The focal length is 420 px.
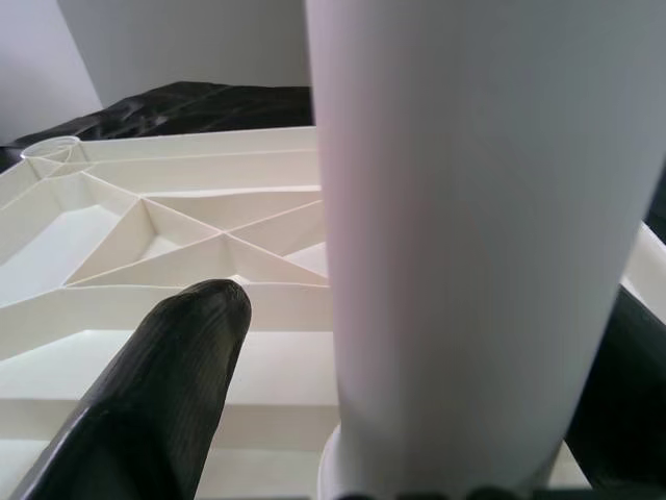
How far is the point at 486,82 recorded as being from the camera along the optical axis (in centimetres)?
4.0

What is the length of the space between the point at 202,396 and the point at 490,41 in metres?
0.066

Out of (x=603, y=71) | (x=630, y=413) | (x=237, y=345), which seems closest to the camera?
(x=603, y=71)

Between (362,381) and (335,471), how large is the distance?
38mm

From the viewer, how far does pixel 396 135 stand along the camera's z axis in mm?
47

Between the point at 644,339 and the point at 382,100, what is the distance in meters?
0.053

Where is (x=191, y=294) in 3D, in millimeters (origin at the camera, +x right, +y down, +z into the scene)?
(-28, 10, 82)

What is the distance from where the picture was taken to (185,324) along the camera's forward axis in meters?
0.072

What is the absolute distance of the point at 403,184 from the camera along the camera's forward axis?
4.9 cm

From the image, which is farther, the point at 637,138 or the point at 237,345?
the point at 237,345

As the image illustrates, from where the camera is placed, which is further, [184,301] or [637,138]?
[184,301]

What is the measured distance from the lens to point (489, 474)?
65 mm

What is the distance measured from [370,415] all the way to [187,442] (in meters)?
0.030

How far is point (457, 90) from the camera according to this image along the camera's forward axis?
0.042 metres

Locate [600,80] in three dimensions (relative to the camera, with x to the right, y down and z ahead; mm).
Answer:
(26, -16, 41)

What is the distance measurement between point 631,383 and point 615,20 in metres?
0.051

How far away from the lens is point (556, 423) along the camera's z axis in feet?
0.215

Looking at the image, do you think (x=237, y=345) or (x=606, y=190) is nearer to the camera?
(x=606, y=190)

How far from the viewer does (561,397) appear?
0.205 feet

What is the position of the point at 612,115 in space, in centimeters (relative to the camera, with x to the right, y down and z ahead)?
(2.9, -1.3, 4.3)

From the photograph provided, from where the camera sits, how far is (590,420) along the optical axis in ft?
0.219

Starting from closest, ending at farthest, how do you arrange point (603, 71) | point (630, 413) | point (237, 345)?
point (603, 71) → point (630, 413) → point (237, 345)
